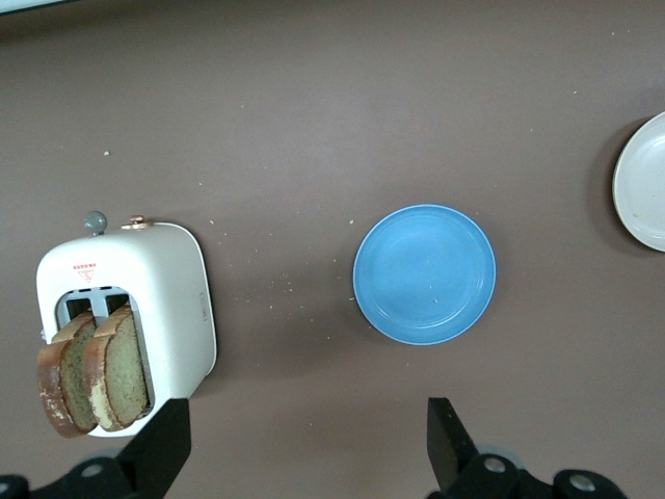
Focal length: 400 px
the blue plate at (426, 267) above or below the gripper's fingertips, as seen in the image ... above
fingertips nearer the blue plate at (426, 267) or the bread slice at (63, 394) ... bread slice
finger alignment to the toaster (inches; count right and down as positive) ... -7, -1
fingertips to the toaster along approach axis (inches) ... 10
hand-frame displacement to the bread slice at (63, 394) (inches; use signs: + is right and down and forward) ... -9, 3, 8
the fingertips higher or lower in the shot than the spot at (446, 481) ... higher
